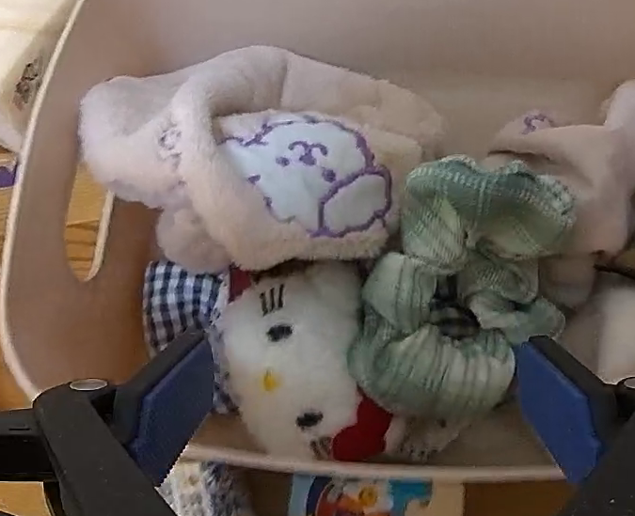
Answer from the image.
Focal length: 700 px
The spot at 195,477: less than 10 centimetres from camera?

nope

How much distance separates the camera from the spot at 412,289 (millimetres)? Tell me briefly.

The z-distance from the camera to the spot at 412,289 is 217 millimetres.

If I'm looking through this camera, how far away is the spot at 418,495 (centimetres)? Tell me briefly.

Along the camera's viewing axis, the spot at 418,495 is 23.4 centimetres out.

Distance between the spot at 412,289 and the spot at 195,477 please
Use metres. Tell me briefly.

Taking depth into account, the spot at 412,289 and the spot at 195,477 are 0.096 metres apart.

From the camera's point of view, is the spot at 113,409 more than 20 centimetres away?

nope

